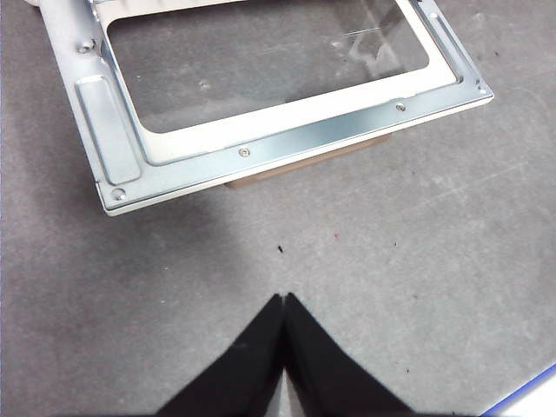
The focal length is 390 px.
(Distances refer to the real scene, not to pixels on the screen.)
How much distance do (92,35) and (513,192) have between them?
1.121 feet

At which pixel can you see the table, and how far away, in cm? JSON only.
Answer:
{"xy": [417, 260], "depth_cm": 29.6}

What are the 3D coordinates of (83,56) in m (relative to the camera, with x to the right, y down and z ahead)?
(-0.120, -0.092, 0.237)

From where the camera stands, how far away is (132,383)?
0.745ft

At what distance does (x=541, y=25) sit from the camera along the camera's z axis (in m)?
0.431

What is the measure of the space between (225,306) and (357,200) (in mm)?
127

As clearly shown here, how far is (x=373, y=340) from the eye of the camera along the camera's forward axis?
26.7 centimetres

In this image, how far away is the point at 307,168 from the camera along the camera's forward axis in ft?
0.991

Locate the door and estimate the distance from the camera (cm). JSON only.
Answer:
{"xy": [287, 143], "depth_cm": 25.1}

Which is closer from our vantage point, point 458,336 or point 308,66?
point 458,336

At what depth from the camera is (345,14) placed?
367mm

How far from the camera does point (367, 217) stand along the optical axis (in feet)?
0.981

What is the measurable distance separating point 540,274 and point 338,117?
0.210 meters

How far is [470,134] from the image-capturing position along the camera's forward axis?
1.154 feet

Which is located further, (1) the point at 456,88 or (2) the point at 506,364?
(1) the point at 456,88

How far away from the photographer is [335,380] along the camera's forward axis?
0.073 m

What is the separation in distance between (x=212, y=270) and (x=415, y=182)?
176 millimetres

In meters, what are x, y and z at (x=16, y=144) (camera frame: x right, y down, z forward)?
(-0.175, -0.042, 0.258)

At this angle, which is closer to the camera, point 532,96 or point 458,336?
point 458,336
